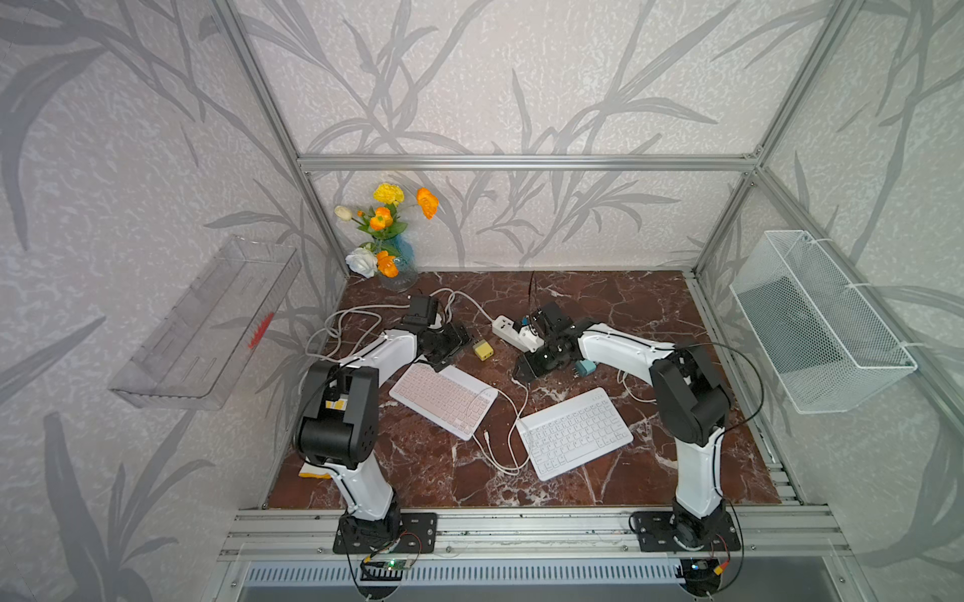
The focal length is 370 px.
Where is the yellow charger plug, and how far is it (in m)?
(482, 348), 1.016 m
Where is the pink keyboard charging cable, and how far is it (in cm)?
(513, 473), 82.1 cm
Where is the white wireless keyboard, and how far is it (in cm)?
(568, 435), 87.8 cm
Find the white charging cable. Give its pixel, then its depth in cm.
(624, 382), 95.3 cm
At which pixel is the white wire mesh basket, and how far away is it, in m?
(847, 362), 0.599 m
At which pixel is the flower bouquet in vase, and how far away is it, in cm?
(388, 258), 90.3 cm
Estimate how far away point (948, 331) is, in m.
0.574
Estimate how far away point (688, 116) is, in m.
0.899
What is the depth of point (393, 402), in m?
0.939
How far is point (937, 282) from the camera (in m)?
0.588
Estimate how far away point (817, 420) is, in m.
0.806
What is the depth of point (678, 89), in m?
0.851
